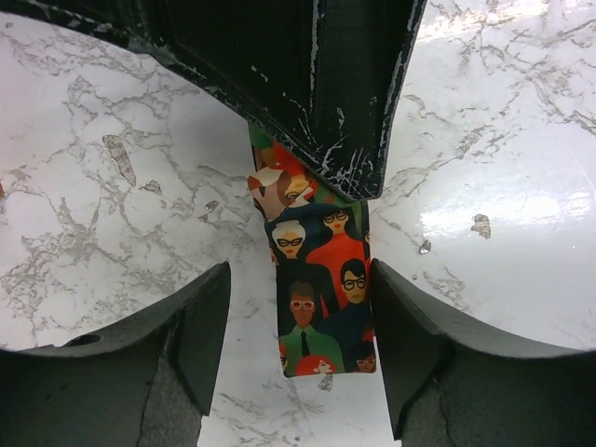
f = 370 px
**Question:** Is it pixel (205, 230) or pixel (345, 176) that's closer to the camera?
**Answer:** pixel (345, 176)

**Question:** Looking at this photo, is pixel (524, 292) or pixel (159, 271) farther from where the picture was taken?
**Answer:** pixel (159, 271)

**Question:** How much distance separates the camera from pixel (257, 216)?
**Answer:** 16.9cm

